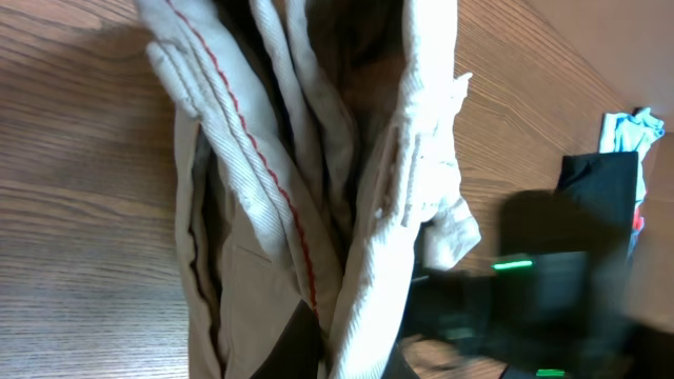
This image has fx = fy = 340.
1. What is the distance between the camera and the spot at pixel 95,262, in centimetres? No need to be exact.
25
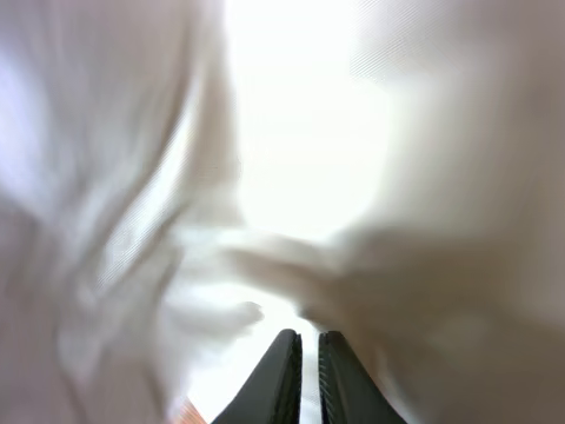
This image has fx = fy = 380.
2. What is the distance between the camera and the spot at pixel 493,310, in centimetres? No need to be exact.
9
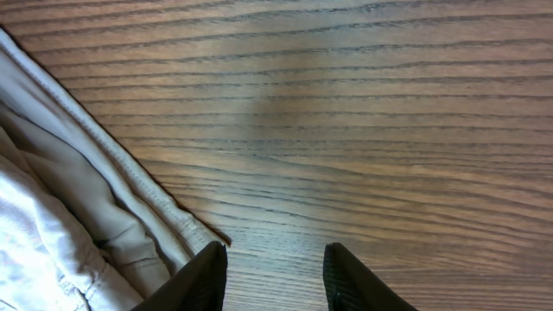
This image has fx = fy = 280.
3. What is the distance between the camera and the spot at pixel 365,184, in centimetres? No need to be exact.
17
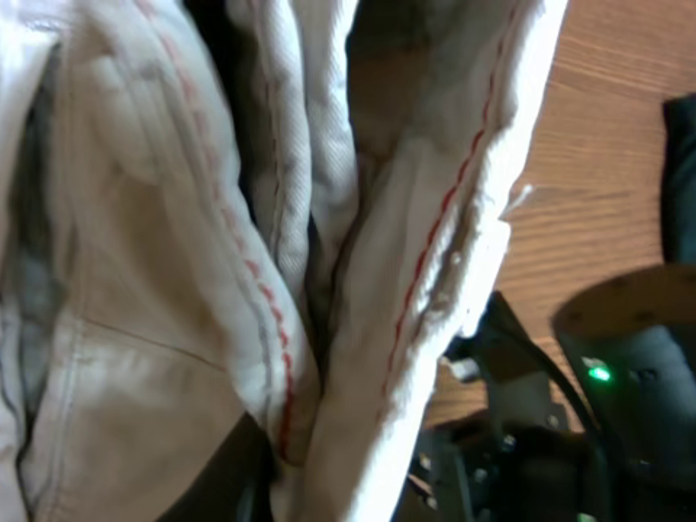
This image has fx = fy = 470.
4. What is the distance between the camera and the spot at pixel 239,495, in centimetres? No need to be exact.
6
